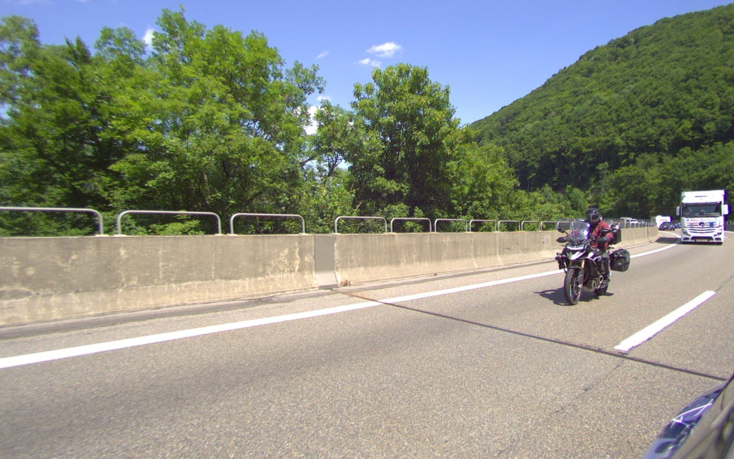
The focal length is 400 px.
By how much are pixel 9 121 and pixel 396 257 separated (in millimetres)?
16485

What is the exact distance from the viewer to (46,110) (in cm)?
1491

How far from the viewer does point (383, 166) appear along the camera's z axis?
20.1m

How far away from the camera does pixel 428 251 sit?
450 inches

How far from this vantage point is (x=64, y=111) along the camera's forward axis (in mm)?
14416

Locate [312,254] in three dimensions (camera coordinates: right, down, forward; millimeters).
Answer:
(-1195, 531, 8767)

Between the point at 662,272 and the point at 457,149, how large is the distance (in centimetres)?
966

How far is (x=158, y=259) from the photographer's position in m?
6.74

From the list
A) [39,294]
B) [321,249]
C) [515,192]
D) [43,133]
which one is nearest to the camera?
[39,294]

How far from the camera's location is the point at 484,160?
26.4 meters

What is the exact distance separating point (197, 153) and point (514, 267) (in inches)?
422

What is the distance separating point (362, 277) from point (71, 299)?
18.5 ft

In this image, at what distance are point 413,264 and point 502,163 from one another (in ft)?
64.8

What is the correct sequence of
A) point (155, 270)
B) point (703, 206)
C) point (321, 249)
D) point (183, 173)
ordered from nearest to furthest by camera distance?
1. point (155, 270)
2. point (321, 249)
3. point (183, 173)
4. point (703, 206)

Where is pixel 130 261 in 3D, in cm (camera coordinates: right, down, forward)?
(-385, 50, 646)

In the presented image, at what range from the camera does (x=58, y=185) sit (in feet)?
70.3

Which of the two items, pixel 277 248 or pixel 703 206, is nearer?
pixel 277 248

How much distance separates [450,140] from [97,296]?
1489cm

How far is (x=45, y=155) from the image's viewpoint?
1670 centimetres

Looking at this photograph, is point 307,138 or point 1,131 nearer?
point 1,131

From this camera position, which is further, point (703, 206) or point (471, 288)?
point (703, 206)

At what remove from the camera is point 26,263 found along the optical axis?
563 cm

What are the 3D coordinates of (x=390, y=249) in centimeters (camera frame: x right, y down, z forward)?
(60, 51, 1038)
